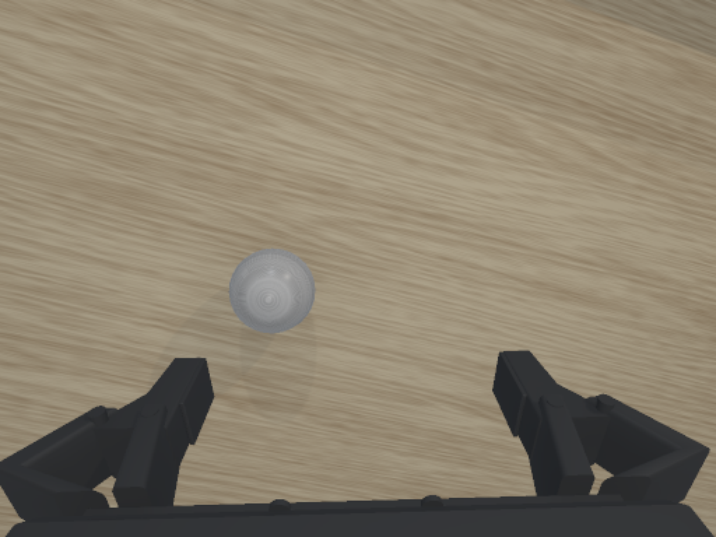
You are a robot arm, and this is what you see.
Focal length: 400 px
(1) In order to align with the ball @ (x=271, y=291), should the arm translate left or right?
Solution: Left.
(2) Measured only along the gripper's pointing direction, how far away from the fingertips is the ball @ (x=271, y=291)?
Solution: 3.6 centimetres.
(3) Need the vertical delta between the gripper's pointing axis and the ball @ (x=271, y=291) in tool coordinates.
Solution: Up 1.5 centimetres.
(4) Do you need to move left to be aligned with the point at (x=164, y=304)?
Solution: Yes.
(5) Ignoring left-right and up-down, how far ahead of the fingers along the gripper's pointing direction is the point at (x=164, y=304)?
Solution: 6.5 centimetres.
